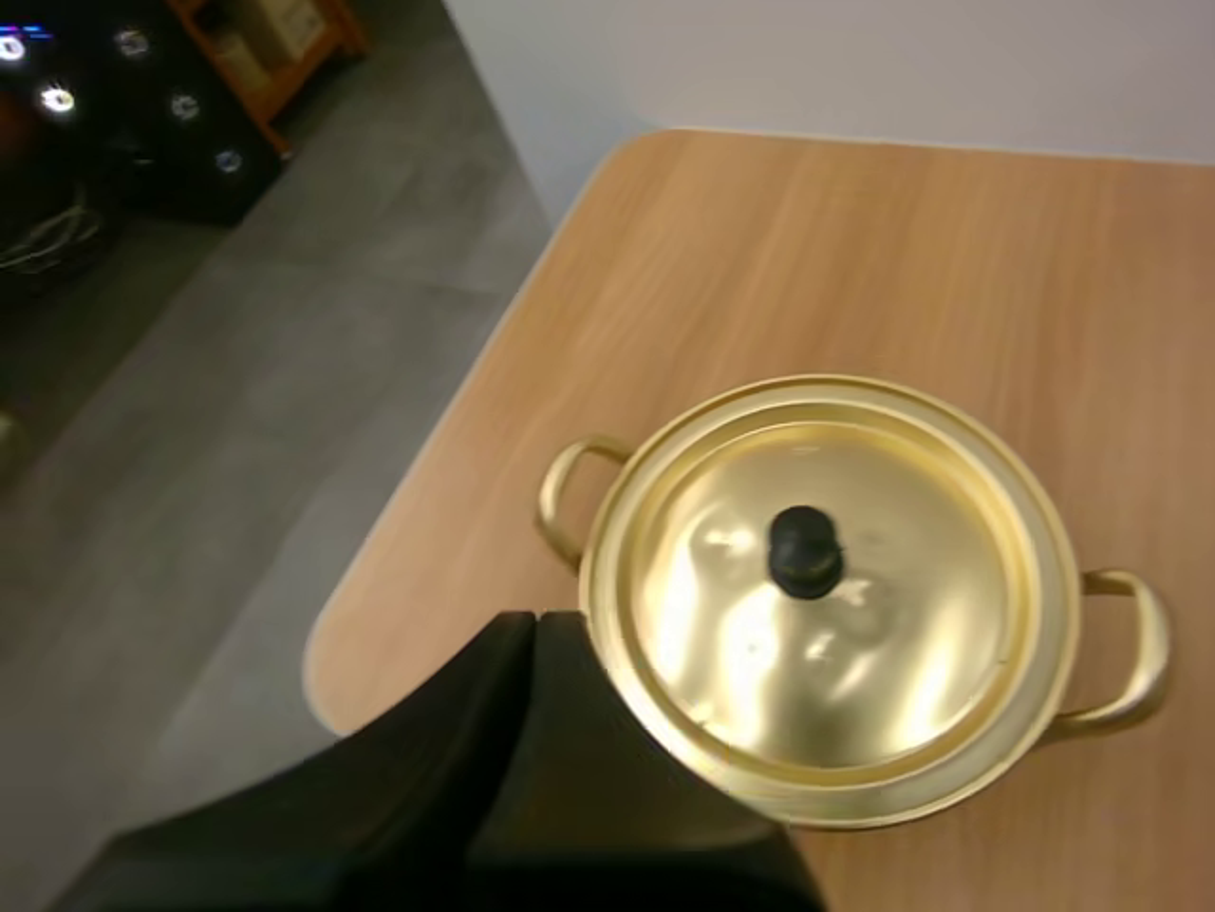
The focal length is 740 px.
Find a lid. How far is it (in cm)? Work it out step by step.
Pixel: (893, 589)
Opposite edges: (752, 383), (900, 821)
Span in the image = √((900 - 752)² + (821 - 383)²) = 462 px
Real span ≈ 16.8 cm
Distance from the camera = focal length × real span / span in the image = 740 × 16.8 / 462 = 26.9 cm
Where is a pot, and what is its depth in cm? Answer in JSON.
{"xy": [1028, 641], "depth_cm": 23.4}
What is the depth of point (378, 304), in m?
1.688
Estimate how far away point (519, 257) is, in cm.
165.7
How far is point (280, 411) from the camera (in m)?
1.592
